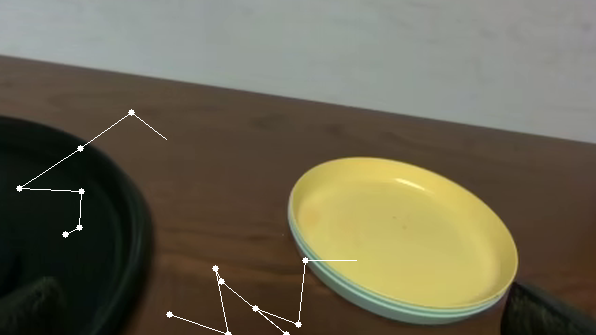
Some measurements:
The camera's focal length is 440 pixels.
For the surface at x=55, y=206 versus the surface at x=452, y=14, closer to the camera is the surface at x=55, y=206.
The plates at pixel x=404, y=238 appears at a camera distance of 38.2 centimetres.
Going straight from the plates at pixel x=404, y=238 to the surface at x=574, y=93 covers 40.7 centimetres.
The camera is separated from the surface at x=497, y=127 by 64.1 centimetres.
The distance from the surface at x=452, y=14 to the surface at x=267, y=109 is 25.9 centimetres.
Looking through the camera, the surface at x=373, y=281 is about 33.4 centimetres away.
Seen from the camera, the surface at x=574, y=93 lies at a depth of 61.8 centimetres.
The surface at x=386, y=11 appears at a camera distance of 55.1 centimetres.
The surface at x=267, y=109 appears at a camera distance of 56.1 centimetres.
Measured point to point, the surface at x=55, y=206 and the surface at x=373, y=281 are 25.4 centimetres apart.
